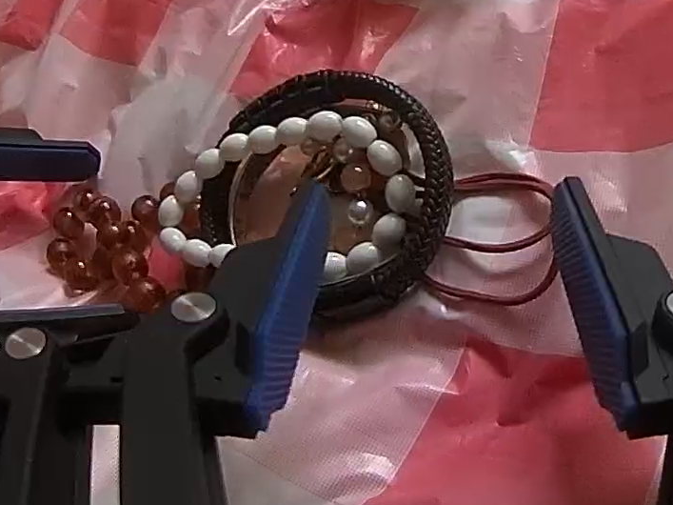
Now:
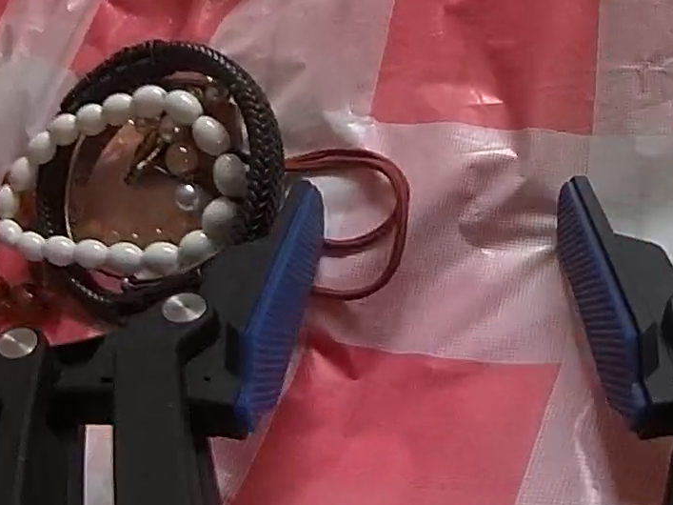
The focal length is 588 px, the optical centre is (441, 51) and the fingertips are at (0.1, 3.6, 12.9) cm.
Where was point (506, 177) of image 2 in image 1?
[649, 197]
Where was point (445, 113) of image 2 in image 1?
[597, 142]
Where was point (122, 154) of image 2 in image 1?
[285, 172]
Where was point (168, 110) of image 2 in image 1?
[342, 133]
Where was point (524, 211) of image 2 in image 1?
[662, 226]
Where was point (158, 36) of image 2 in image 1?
[326, 66]
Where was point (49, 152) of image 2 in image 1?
[218, 168]
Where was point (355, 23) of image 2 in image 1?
[515, 61]
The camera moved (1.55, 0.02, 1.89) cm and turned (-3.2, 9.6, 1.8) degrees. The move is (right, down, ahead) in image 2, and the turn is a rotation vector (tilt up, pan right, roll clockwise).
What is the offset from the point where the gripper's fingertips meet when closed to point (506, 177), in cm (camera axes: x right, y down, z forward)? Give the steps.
In image 1: (649, 197)
Lens distortion: too large to triangulate
Estimated depth: about 12.4 cm
Right of the camera = (x - centre x) * depth / focal length = (506 - 441) * 12.4 / 588 = 1.4 cm
Down from the camera = (y - centre y) * depth / focal length = (177 - 51) * 12.4 / 588 = 2.7 cm
From the fingertips = (right, down, depth) - fingertips = (1.4, 2.7, 12.4) - (0.1, 3.6, 12.9) = (1.3, -0.9, -0.5) cm
Would closing now pinch that exact spot? maybe
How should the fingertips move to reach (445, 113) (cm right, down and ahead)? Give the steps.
In image 1: (597, 142)
Lens distortion: too large to triangulate
Estimated depth: about 13.9 cm
Right of the camera = (x - centre x) * depth / focal length = (445 - 441) * 13.9 / 588 = 0.1 cm
Down from the camera = (y - centre y) * depth / focal length = (113 - 51) * 13.9 / 588 = 1.5 cm
From the fingertips = (right, down, depth) - fingertips = (0.1, 1.5, 13.9) - (0.1, 3.6, 12.9) = (0.0, -2.1, 1.0) cm
Would closing now pinch that exact spot? no
